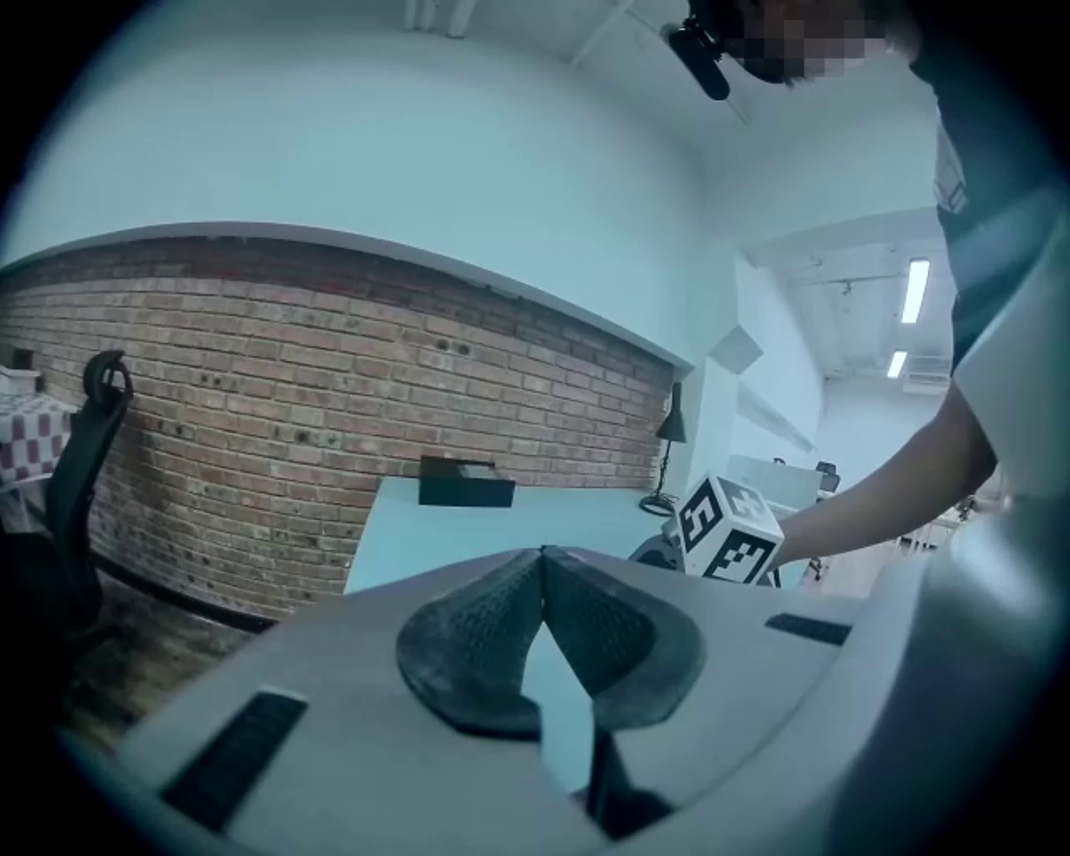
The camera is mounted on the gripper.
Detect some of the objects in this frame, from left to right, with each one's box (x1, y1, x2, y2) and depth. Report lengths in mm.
black box: [418, 456, 515, 508], 601 mm
black desk lamp: [639, 383, 687, 517], 878 mm

